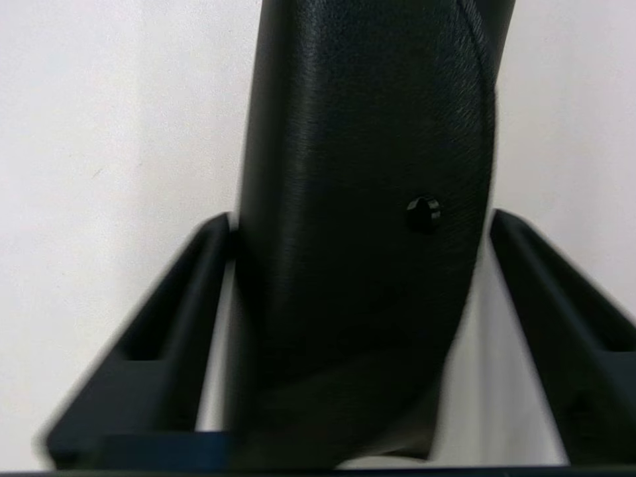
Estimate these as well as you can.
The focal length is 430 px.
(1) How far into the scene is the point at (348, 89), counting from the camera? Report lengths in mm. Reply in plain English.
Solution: The estimated depth of the point at (348, 89) from the camera is 92 millimeters.
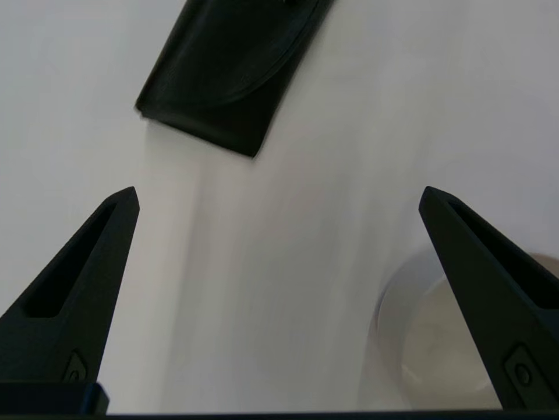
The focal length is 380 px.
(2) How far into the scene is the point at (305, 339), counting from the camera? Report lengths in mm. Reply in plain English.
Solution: The estimated depth of the point at (305, 339) from the camera is 244 millimeters.
